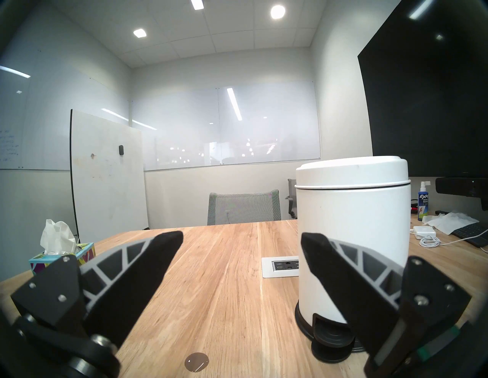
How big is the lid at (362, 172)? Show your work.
Actual span ≈ 14.6 cm
Edges: (296, 177), (407, 169)
Apparent span = sqrt((407 - 296)^2 + (177 - 169)^2) = 111 px
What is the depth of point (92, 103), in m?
2.10
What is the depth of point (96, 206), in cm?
185.2
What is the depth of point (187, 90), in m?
2.86
